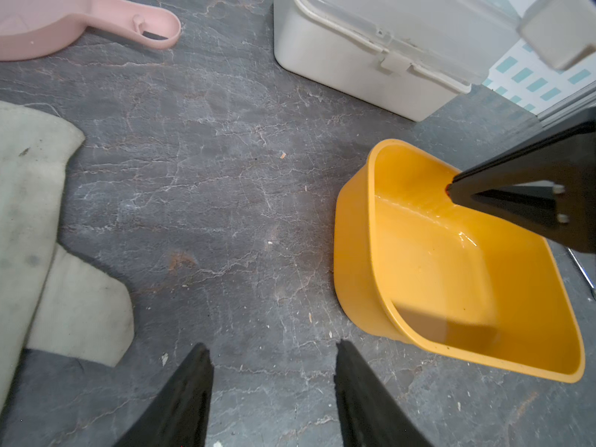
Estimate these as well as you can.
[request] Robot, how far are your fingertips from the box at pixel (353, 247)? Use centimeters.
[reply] about 12.1 centimeters
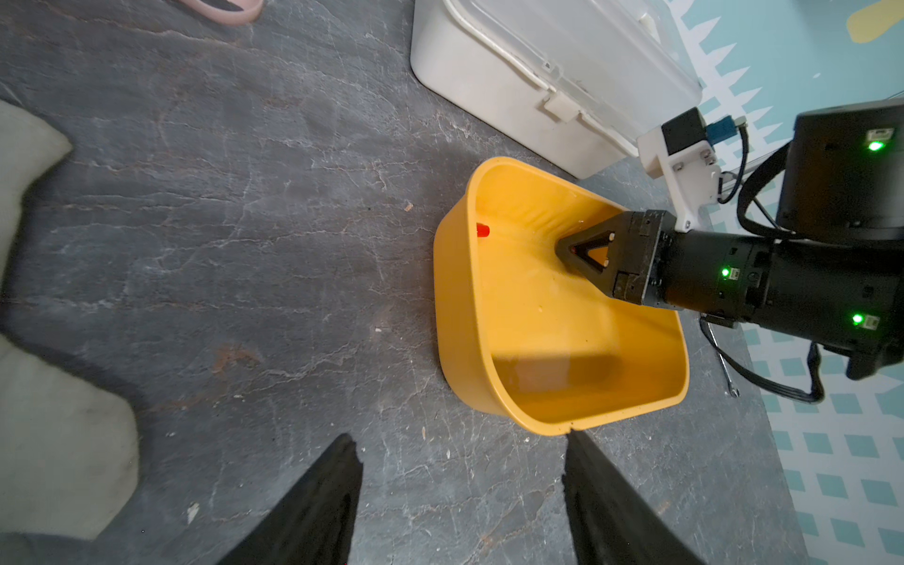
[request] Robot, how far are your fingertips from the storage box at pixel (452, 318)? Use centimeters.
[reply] about 9.9 centimeters
